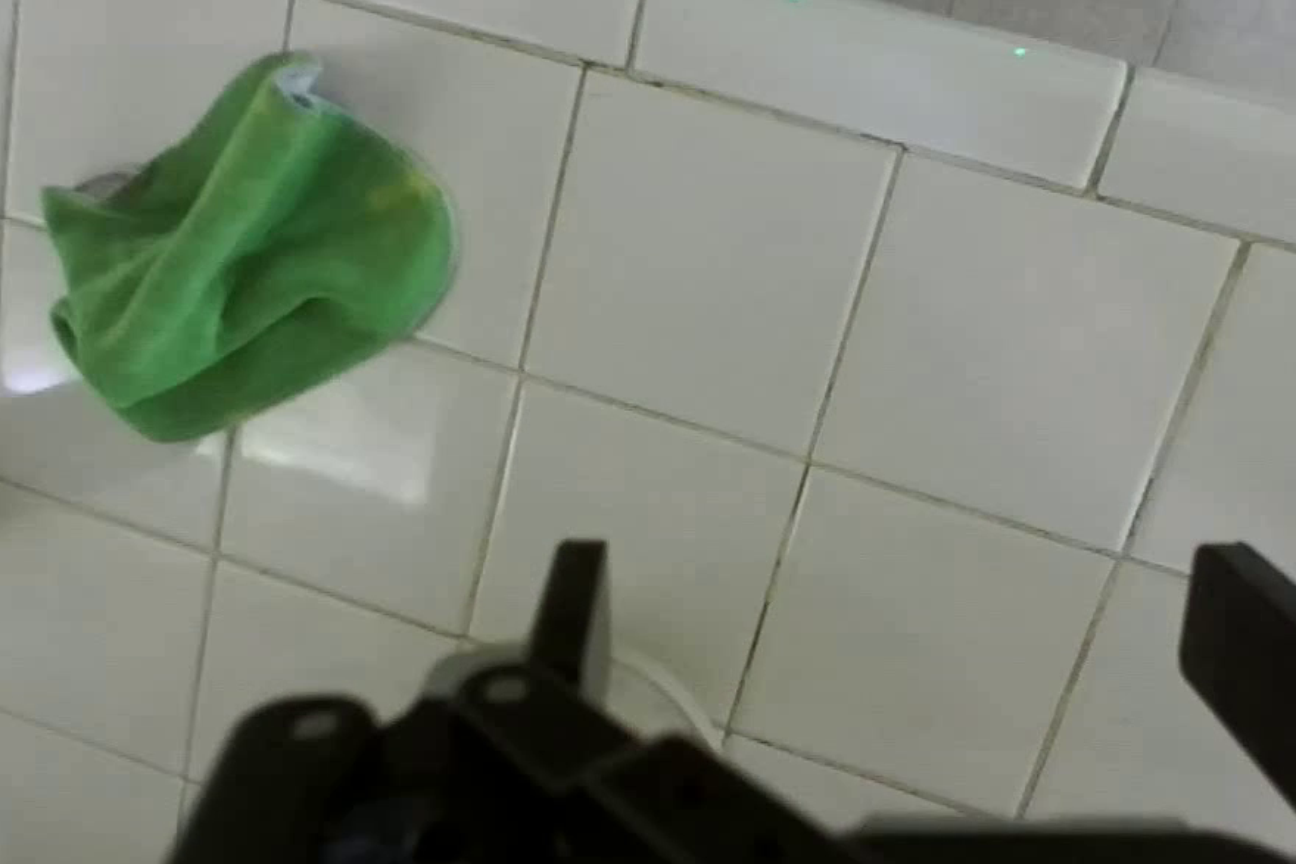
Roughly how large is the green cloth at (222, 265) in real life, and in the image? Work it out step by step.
True size ≈ 14.4 cm
Edge pixels: (69, 359), (410, 151)
Size in the image = √((410 - 69)² + (359 - 151)²) = 399 px
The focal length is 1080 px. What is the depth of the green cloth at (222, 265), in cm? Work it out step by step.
Depth = focal length · true size / size in the image = 1080 · 14.4 / 399 = 39.0 cm
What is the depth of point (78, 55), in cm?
41.1
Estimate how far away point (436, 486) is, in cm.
42.1
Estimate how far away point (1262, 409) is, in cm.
35.1
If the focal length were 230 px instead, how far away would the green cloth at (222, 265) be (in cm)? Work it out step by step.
Depth = focal length · true size / size in the image = 230 · 14.4 / 399 = 8.3 cm
